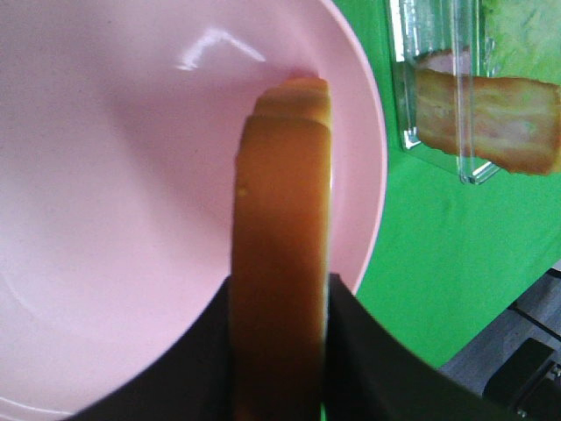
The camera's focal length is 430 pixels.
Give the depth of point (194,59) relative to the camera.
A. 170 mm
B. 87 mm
A
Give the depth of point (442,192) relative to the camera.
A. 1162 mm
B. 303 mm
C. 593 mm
B
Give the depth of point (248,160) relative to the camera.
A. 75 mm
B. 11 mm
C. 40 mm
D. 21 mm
A
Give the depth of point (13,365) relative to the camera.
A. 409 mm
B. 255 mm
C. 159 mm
C
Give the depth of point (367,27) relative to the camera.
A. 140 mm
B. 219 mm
B
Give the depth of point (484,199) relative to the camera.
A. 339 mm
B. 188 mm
A
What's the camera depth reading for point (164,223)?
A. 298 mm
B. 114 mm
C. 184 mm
C
